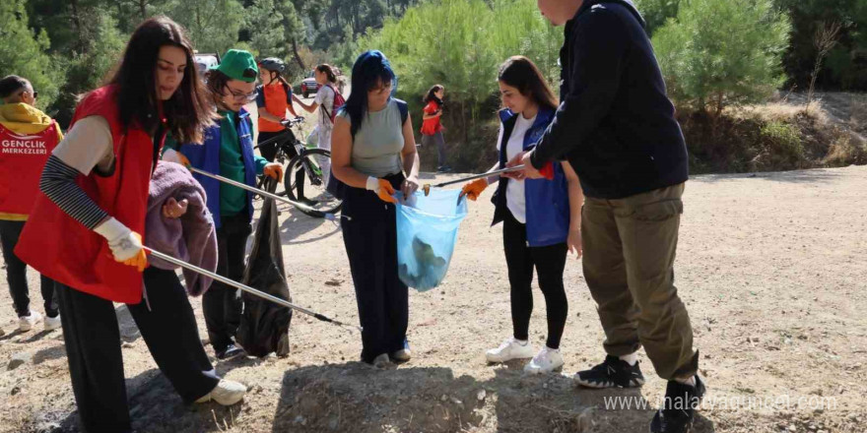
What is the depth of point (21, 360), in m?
3.934
